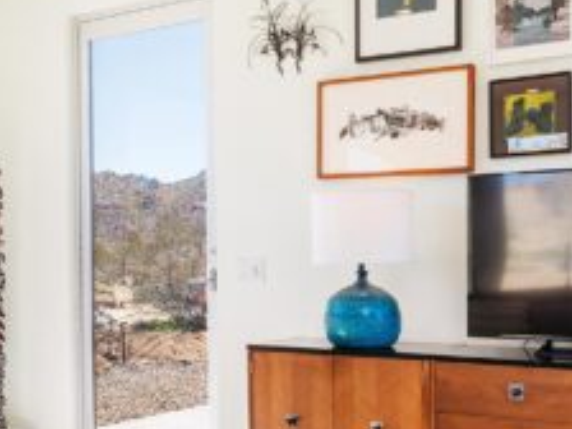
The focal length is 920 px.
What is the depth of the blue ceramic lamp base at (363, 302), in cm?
337.5
